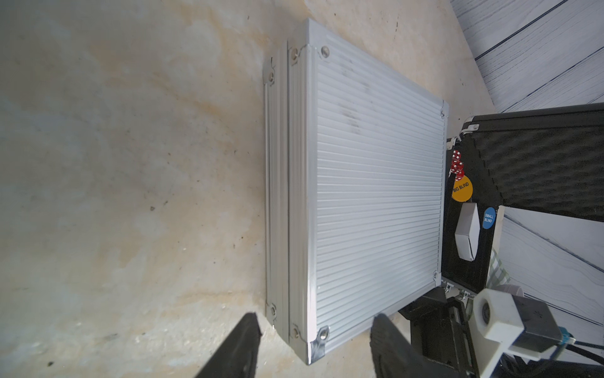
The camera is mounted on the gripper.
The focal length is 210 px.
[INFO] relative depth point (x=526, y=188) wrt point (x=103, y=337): 0.274m
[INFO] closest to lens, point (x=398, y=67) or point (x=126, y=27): Point (x=126, y=27)
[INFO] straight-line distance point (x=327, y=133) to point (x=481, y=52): 0.535m
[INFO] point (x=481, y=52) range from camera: 0.449m
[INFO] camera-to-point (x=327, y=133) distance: 0.137m
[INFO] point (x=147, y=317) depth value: 0.136m
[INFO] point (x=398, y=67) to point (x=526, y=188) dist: 0.339m
